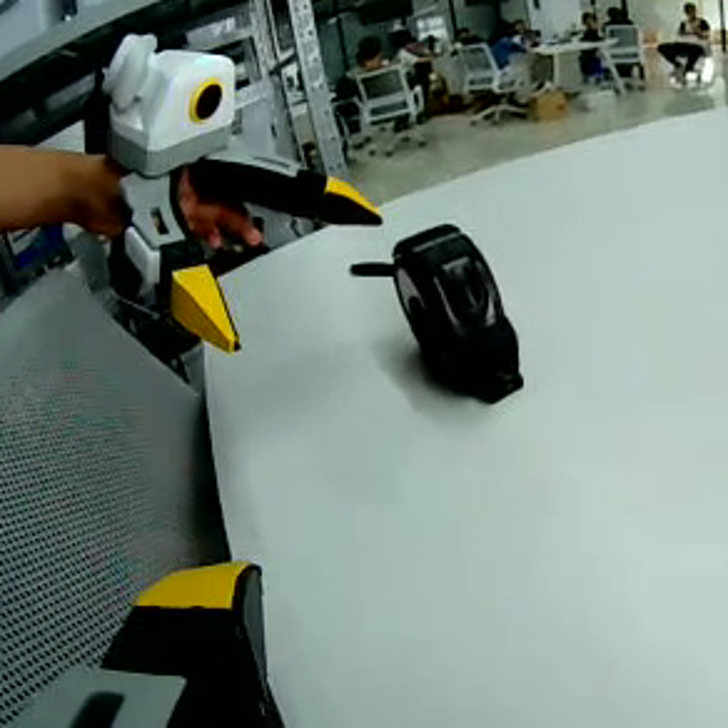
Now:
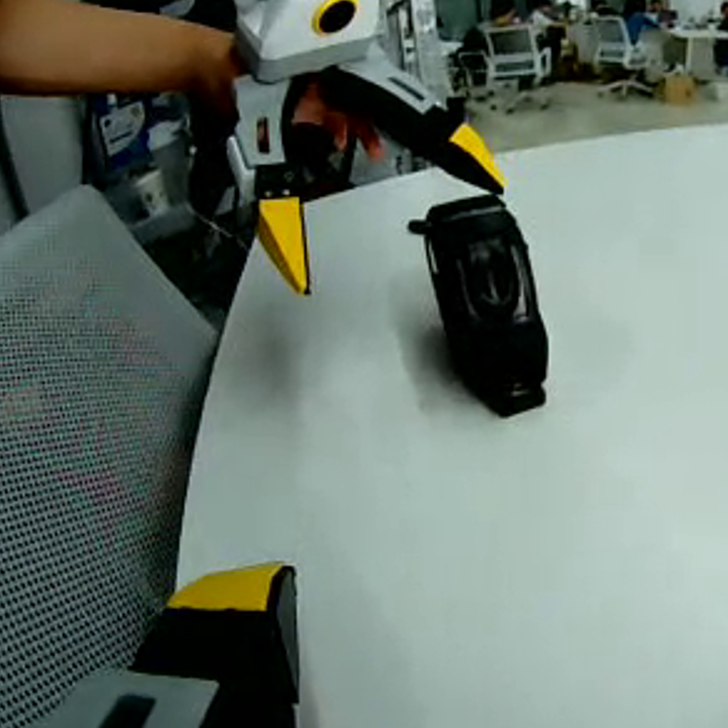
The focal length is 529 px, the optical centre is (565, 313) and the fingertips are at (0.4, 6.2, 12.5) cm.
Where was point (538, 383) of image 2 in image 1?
[516, 369]
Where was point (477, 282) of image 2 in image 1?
[457, 296]
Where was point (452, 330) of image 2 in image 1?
[428, 345]
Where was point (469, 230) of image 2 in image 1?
[438, 254]
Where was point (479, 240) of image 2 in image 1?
[451, 260]
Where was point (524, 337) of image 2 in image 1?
[497, 337]
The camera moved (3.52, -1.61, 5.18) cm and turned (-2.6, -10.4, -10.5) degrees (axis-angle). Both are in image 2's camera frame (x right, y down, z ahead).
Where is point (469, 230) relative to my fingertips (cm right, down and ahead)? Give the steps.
In image 1: (438, 254)
Lens distortion: small
Without the rotation = (438, 254) rotated by (2.6, 10.4, 10.5) degrees = (550, 218)
Shift in x = 550 − 469 = 81 px
Pixels from centre = 550 − 565 = -15 px
Depth = (focal length × move right − pixels from centre × move ahead) / shift = (529 × 3.52 − (-15) × 5.18) / 81 = (1862.08 − (-77.7)) / 81 = 1939.78 / 81 = 23.9 cm
Right of the camera = (x − centre x) × depth / focal length = (469 − 565) × 23.9 / 529 = -4.3 cm
Down from the camera = (y − centre y) × depth / focal length = (230 − 313) × 23.9 / 529 = -3.7 cm
From the fingertips = (right, down, depth) − fingertips = (-4.3, -3.7, 23.9) − (0.4, 6.2, 12.5) = (-4.7, -9.9, 11.4) cm
Between the fingers? no
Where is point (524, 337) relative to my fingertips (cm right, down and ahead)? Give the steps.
In image 1: (497, 337)
Lens distortion: small
Without the rotation = (497, 337) rotated by (2.6, 10.4, 10.5) degrees = (592, 309)
Shift in x = 592 − 524 = 68 px
Pixels from centre = 592 − 565 = 27 px
Depth = (focal length × move right − pixels from centre × move ahead) / shift = (529 × 3.52 − 27 × 5.18) / 68 = (1862.08 − 139.86) / 68 = 1722.22 / 68 = 25.3 cm
Right of the camera = (x − centre x) × depth / focal length = (524 − 565) × 25.3 / 529 = -2.0 cm
Down from the camera = (y − centre y) × depth / focal length = (337 − 313) × 25.3 / 529 = 1.1 cm
From the fingertips = (right, down, depth) − fingertips = (-2.0, 1.1, 25.3) − (0.4, 6.2, 12.5) = (-2.4, -5.1, 12.8) cm
Between the fingers? no
